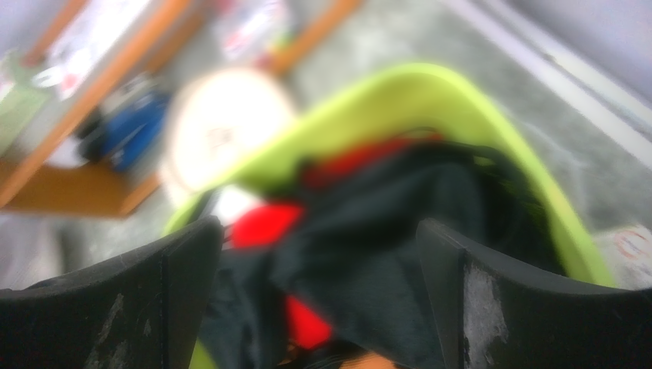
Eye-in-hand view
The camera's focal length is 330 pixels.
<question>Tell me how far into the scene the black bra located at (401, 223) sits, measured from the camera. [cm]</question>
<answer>Around 22.6 centimetres</answer>
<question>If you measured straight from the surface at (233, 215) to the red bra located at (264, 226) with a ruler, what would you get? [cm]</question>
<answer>Around 6.0 centimetres</answer>
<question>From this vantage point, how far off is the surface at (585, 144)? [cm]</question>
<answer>Around 27.0 centimetres</answer>
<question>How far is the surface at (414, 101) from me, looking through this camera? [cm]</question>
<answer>Around 28.8 centimetres</answer>
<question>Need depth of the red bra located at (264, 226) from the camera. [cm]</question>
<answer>Around 26.8 centimetres</answer>
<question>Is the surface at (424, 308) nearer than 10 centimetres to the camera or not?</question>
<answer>No</answer>
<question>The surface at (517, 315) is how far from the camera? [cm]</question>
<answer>Around 6.8 centimetres</answer>
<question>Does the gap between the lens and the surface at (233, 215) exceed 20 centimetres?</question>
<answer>Yes</answer>
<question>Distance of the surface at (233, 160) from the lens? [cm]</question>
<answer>Around 37.4 centimetres</answer>
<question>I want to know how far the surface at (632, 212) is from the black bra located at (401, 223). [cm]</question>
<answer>Around 18.3 centimetres</answer>
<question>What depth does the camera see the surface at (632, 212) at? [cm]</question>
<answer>Around 25.0 centimetres</answer>
